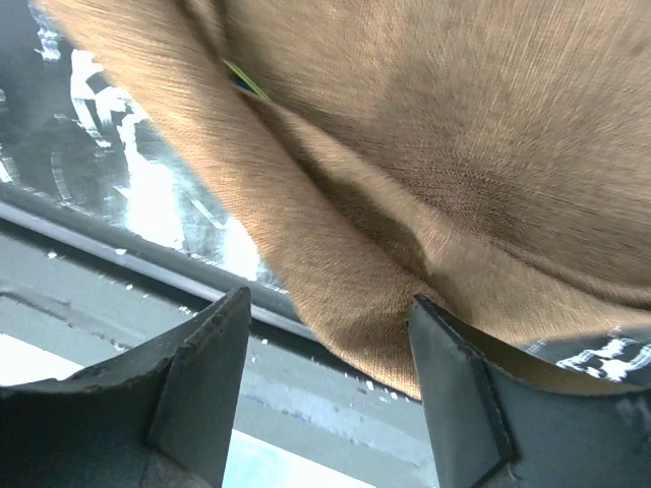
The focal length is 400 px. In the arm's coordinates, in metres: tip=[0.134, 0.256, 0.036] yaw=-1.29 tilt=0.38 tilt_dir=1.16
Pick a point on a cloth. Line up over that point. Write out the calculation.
Cloth: at (446, 149)
Going straight down, the gripper lands at: (324, 300)
Gap right in the image: about 0.034 m
Gap up in the image: about 0.053 m
Image right, in the arm's axes = (cos(yaw), sin(yaw)) = (cos(-1.29), sin(-1.29)) = (0.277, -0.961)
Image up, in the arm's axes = (-sin(yaw), cos(yaw)) = (0.961, 0.277)
Move = gap right * image right + gap up * image up = 0.034 * (0.277, -0.961) + 0.053 * (0.961, 0.277) = (0.060, -0.018) m
Target = tip + move = (0.134, 0.256) + (0.060, -0.018) = (0.194, 0.238) m
Distance to move = sqrt(0.060^2 + (-0.018)^2) = 0.063 m
Lined up before moving (within 0.02 m)? 0.063 >= 0.02, so no
